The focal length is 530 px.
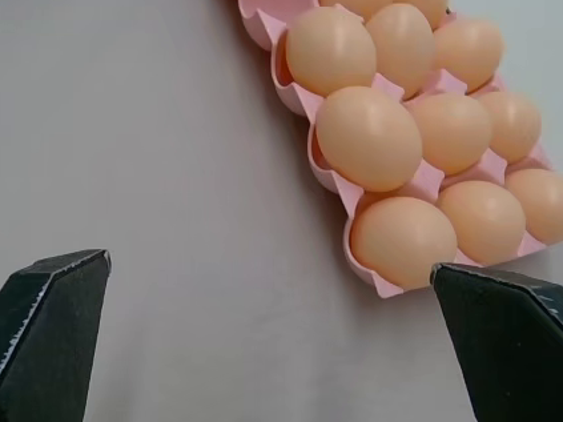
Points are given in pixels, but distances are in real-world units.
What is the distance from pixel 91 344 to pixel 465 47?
10.00 inches

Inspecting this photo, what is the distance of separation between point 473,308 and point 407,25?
20.2 cm

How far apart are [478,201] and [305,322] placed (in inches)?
3.66

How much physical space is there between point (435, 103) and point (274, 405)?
154 millimetres

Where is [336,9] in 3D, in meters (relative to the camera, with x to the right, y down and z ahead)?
(0.024, -0.089, 0.241)

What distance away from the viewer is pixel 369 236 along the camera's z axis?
21.4cm

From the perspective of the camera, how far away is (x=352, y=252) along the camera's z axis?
0.220 m

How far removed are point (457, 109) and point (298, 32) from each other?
0.259ft

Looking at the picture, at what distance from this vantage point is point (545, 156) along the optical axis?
281 mm

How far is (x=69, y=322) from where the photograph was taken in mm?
76

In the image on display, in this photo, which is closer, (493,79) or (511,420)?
(511,420)

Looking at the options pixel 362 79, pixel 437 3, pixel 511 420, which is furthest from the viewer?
pixel 437 3

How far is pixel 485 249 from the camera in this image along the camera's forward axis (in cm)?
22.8

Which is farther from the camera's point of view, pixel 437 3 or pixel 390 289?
pixel 437 3

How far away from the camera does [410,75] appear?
26.0 centimetres

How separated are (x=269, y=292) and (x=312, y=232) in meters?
0.039

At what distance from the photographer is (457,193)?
24.0 cm

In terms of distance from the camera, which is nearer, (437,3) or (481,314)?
(481,314)

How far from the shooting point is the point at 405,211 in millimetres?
216

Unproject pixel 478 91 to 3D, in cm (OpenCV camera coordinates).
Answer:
(10.5, -6.4, 29.3)

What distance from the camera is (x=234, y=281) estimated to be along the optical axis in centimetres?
20.4

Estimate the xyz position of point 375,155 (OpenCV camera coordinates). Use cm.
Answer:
(3.7, -2.2, 21.4)

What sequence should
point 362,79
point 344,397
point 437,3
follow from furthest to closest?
point 437,3
point 362,79
point 344,397
